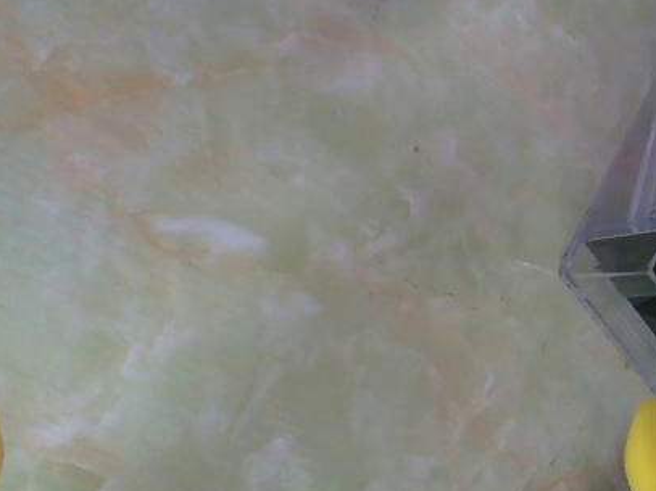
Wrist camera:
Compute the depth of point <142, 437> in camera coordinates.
5.9 inches

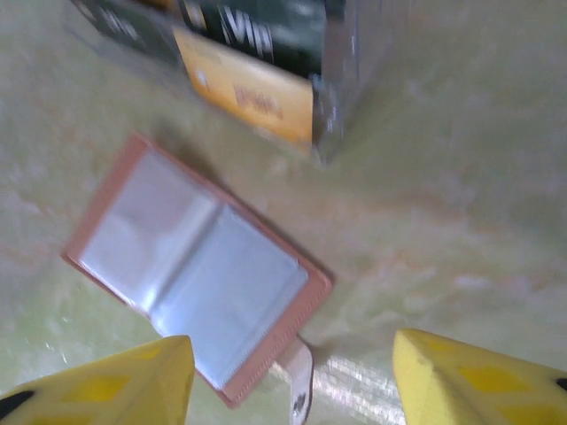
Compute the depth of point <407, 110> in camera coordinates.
7.5 inches

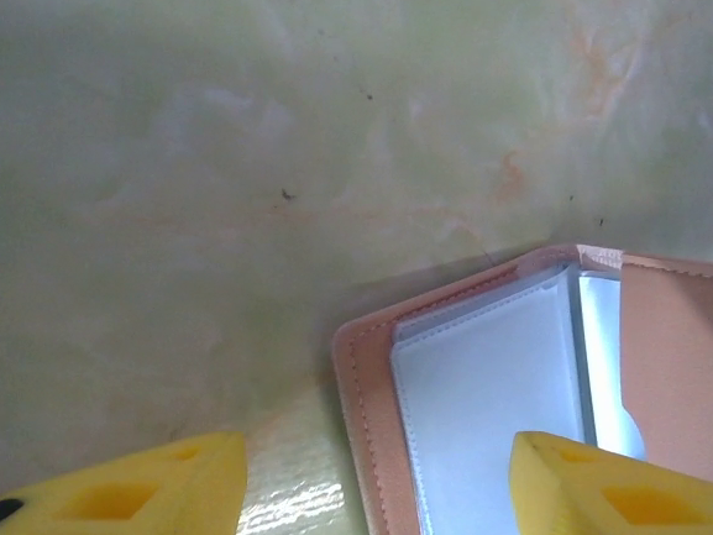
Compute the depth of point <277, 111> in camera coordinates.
3.9 inches

